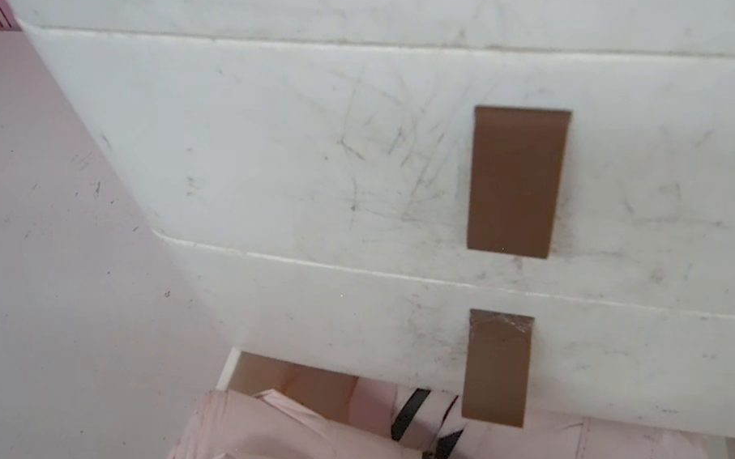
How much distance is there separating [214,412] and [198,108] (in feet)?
0.396

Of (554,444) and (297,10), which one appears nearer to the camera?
(297,10)

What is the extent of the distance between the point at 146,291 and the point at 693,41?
36.6 centimetres

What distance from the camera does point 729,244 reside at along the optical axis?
12.8 centimetres

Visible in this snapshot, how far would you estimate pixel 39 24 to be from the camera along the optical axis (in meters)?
0.136

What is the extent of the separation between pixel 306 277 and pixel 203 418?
7.3cm

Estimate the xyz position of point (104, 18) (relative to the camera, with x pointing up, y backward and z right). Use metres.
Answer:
(0.045, -0.128, -0.059)

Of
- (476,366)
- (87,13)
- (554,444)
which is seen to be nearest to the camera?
(87,13)

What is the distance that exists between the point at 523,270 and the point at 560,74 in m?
0.062

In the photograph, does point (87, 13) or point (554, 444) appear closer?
point (87, 13)

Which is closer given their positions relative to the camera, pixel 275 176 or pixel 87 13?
pixel 87 13

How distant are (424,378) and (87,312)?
0.267 metres

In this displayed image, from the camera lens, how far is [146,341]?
36.0cm

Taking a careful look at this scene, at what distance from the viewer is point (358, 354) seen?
222 mm

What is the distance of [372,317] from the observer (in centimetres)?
19.7

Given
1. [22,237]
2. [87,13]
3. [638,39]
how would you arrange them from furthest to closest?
[22,237]
[87,13]
[638,39]

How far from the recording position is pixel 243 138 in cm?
14.5

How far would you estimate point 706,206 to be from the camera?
4.78 inches

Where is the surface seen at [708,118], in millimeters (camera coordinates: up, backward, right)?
(20, -105, 68)

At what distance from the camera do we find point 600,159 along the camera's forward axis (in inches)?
4.71

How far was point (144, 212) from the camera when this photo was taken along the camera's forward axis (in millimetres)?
188

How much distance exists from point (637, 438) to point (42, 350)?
0.359 meters

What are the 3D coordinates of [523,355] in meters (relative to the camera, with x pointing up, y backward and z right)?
(-0.038, -0.172, 0.050)
